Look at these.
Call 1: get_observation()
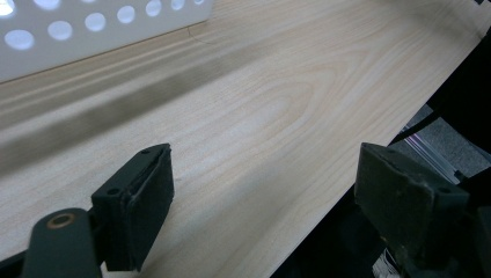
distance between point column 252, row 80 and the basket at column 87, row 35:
88 millimetres
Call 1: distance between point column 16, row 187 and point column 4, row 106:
37 millimetres
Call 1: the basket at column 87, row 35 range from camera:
117 millimetres
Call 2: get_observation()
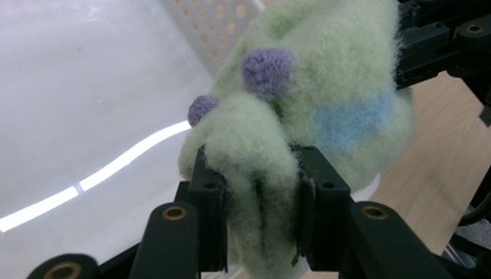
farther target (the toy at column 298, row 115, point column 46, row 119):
Point column 46, row 119
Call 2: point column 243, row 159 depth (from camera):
80 millimetres
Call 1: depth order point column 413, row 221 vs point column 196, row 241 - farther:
Point column 196, row 241
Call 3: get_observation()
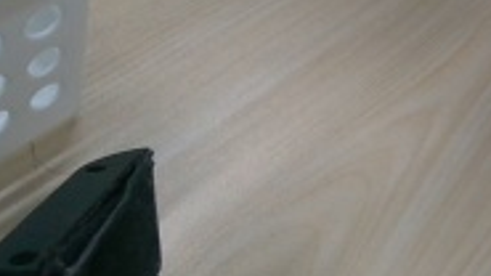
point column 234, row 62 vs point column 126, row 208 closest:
Point column 126, row 208
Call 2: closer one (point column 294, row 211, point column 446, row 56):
Point column 294, row 211
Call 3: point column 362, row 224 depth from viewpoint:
188 millimetres
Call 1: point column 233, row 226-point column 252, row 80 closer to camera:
Point column 233, row 226
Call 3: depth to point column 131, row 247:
82 millimetres
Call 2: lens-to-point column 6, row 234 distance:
156 millimetres
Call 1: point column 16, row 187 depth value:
95 millimetres
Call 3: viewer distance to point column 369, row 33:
239 millimetres
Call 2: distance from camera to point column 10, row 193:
164 millimetres
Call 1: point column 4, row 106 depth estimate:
106 millimetres
